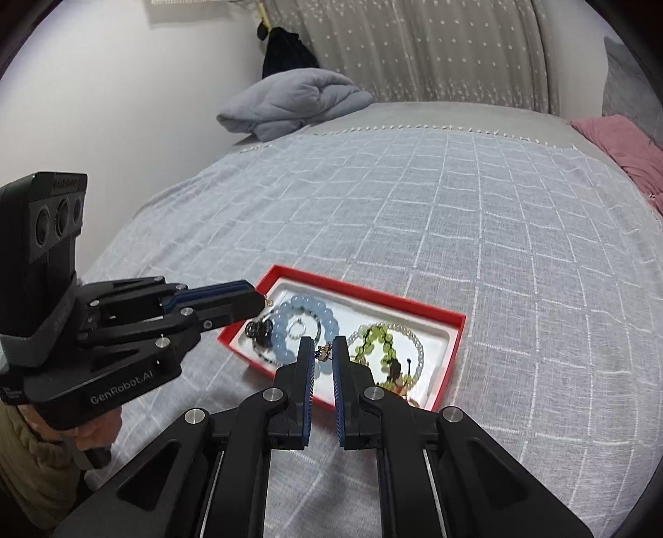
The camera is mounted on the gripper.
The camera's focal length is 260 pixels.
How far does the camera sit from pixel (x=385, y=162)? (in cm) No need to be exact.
~51 centimetres

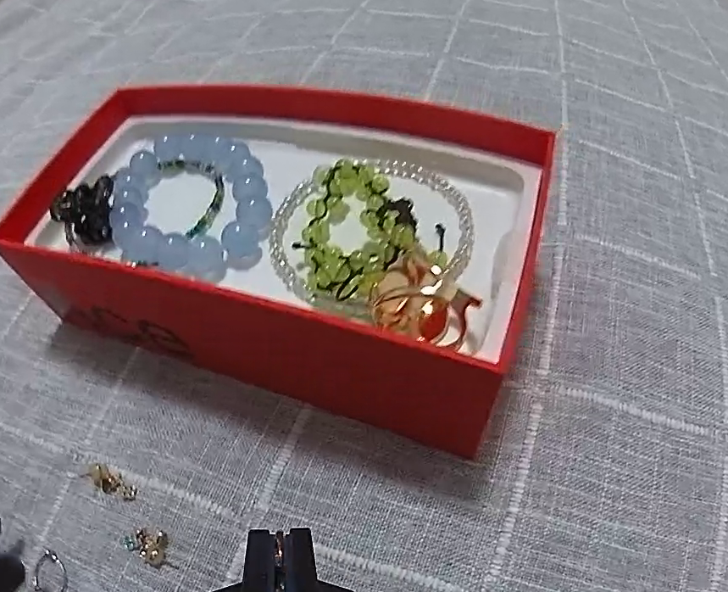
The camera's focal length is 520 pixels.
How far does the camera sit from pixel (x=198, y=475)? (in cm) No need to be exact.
~16 centimetres

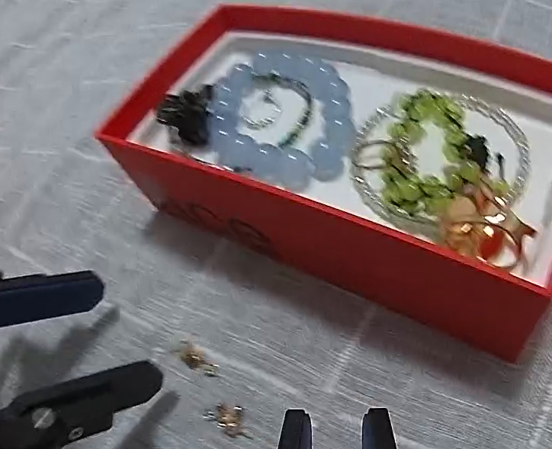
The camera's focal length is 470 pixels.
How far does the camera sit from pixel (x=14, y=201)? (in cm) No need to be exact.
~29 centimetres

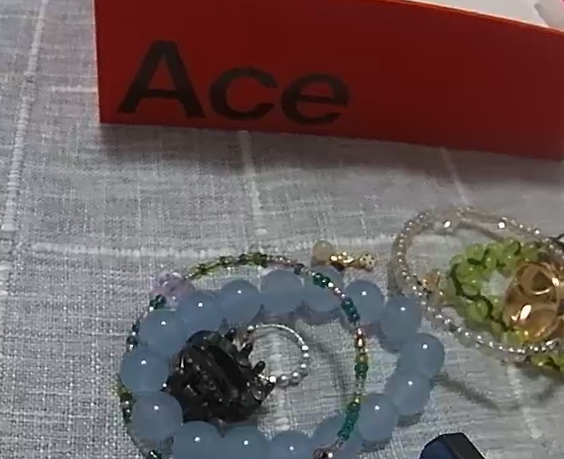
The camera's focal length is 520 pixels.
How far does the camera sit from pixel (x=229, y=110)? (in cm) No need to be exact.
~21 centimetres

